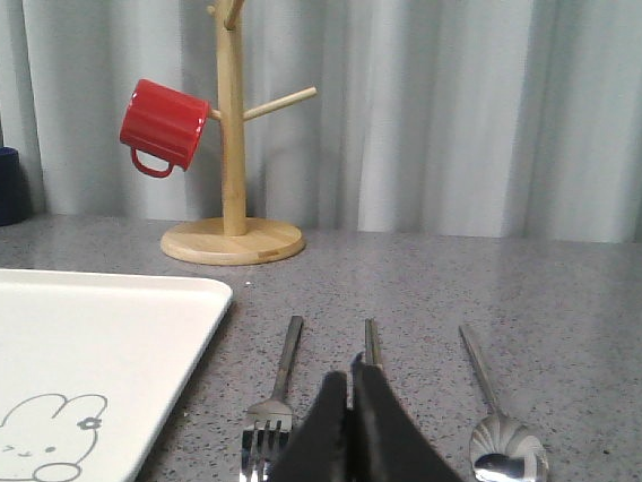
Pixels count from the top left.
Considering only the image's vertical axis, the way the white plate at pixel (94, 353) lies from the spoon at pixel (509, 458) is up.
Relative to the white plate at pixel (94, 353), the gripper is on the right.
Looking at the fork at pixel (270, 418), you'd find the gripper off to the right in this shot.
If the white plate at pixel (94, 353) were picked up and set down at the spoon at pixel (509, 458), it would have traveled across the image to the right.
best vertical move in the frame to get closer to the fork at pixel (270, 418): down
